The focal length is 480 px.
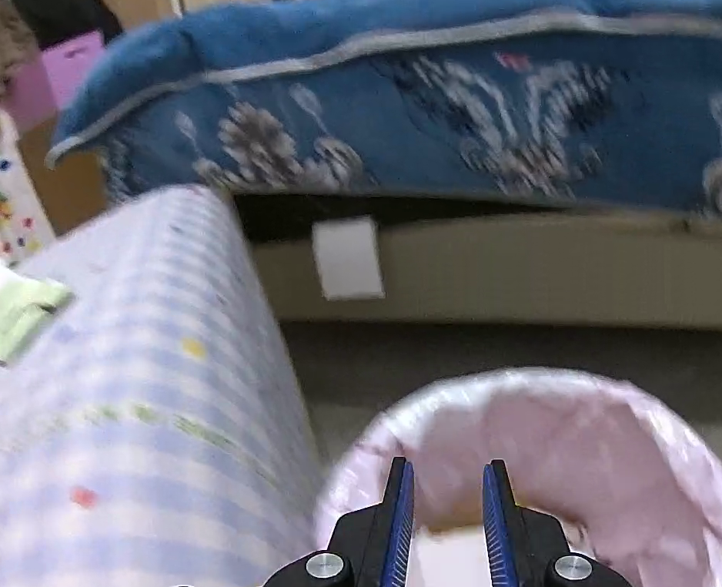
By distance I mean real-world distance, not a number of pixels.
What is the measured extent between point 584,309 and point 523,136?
250mm

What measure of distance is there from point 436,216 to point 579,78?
23.1cm

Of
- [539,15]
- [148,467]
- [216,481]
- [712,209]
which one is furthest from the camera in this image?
[712,209]

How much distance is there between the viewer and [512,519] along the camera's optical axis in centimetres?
8.2

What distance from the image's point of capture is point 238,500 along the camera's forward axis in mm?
200

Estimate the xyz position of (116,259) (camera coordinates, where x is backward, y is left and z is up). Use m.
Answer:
(-0.342, 0.195, 0.032)

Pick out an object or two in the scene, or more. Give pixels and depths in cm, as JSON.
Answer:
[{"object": "pale pink plastic bag", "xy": [633, 420], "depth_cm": 28.6}, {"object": "thick blue floral blanket", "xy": [517, 91], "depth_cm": 40.3}]

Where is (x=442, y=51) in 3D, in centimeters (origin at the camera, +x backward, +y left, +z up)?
(-40.3, -6.6, 23.0)

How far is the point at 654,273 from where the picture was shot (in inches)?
19.29

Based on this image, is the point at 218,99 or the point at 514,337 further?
the point at 514,337

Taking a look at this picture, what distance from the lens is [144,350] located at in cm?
24.2

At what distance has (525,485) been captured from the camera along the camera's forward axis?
15.14 inches

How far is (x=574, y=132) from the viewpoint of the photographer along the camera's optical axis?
406mm

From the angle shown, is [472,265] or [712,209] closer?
[712,209]

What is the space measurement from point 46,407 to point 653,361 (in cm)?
76.3

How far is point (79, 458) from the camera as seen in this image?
17.1 centimetres

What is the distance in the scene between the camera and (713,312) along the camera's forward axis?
48.6cm

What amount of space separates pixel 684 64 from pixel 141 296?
0.476m
